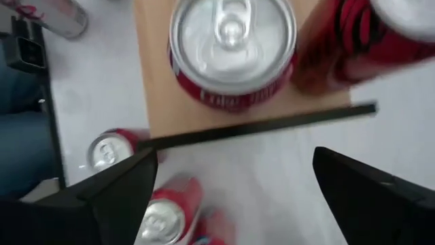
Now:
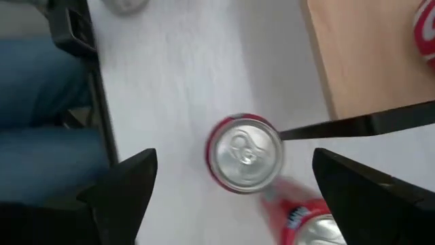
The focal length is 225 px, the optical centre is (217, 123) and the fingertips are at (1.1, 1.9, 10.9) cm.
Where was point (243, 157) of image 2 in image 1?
[108, 157]
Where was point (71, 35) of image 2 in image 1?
[19, 59]
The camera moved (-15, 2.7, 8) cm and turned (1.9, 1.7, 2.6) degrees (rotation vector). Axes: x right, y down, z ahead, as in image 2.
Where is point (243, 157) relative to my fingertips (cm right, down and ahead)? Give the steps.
Same point in image 1: (108, 157)
Lens distortion: small
With the camera's turn undone = (108, 157) rotated by (-1.9, -1.7, -2.6) degrees = (101, 170)
Parallax in x = 101 - 243 = -142 px
Pixels from centre = 101 - 217 = -116 px
Depth = (focal length * move right - pixels from centre * move ahead) / parallax = (225 * (-15) - (-116) * 8) / (-142) = (-3375 - (-928)) / (-142) = -2447 / (-142) = 17.2 cm
Right of the camera = (x - centre x) * depth / focal length = (243 - 217) * 17.2 / 225 = 2.0 cm
Down from the camera = (y - centre y) * depth / focal length = (157 - 123) * 17.2 / 225 = 2.6 cm
From the fingertips = (right, down, depth) - fingertips = (2.0, 2.6, 17.2) - (1.1, 1.9, 10.9) = (0.9, 0.7, 6.3) cm
Between the fingers? no
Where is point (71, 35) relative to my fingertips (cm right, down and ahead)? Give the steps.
Same point in image 1: (19, 59)
Lens distortion: small
With the camera's turn undone = (19, 59) rotated by (-1.9, -1.7, -2.6) degrees = (6, 75)
Parallax in x = 6 - 71 = -65 px
Pixels from centre = 6 - 217 = -211 px
Depth = (focal length * move right - pixels from centre * move ahead) / parallax = (225 * (-15) - (-211) * 8) / (-65) = (-3375 - (-1688)) / (-65) = -1687 / (-65) = 26.0 cm
Right of the camera: about -17.2 cm
Down from the camera: about -10.3 cm
From the fingertips = (right, down, depth) - fingertips = (-17.2, -10.3, 26.0) - (1.1, 1.9, 10.9) = (-18.3, -12.2, 15.1) cm
Between the fingers? no
